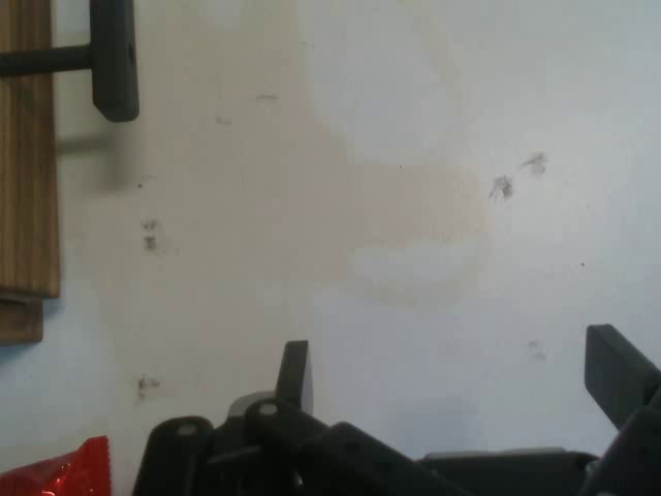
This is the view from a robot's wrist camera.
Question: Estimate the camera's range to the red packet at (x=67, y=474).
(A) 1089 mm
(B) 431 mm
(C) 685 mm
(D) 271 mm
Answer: (D) 271 mm

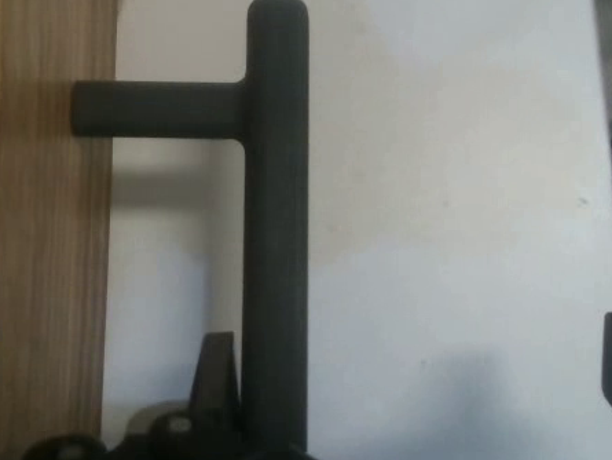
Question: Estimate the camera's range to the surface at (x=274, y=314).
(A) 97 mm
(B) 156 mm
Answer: (B) 156 mm

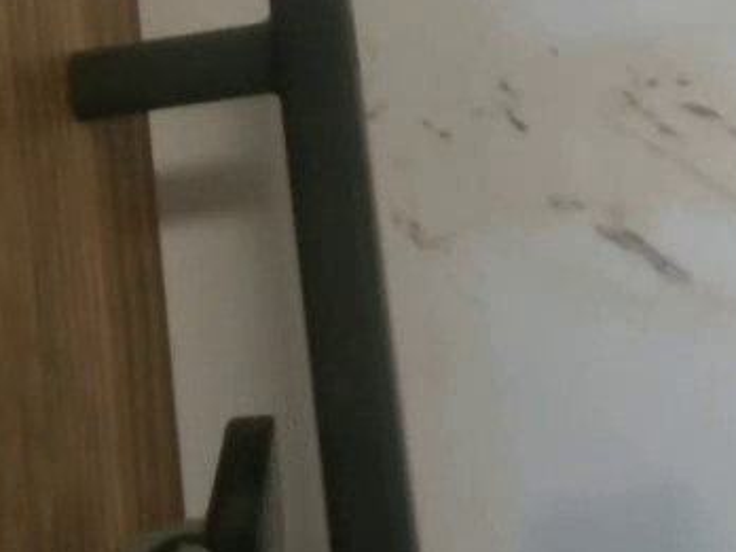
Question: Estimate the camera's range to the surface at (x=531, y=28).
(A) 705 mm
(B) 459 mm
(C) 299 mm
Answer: (C) 299 mm

